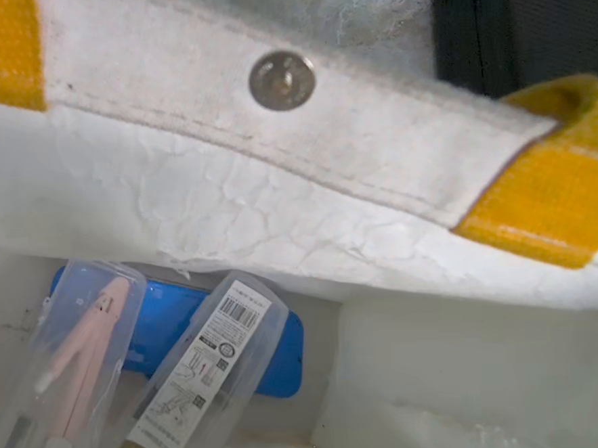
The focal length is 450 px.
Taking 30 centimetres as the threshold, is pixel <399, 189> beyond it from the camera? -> No
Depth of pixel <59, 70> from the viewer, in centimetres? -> That's 8.9 centimetres.
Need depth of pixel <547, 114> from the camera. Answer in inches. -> About 4.7 inches from the camera.
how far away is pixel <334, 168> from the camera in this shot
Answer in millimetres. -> I'd say 117 millimetres.
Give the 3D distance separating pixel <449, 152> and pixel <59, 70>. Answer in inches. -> Roughly 3.5 inches.
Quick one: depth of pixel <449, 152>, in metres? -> About 0.116 metres from the camera.
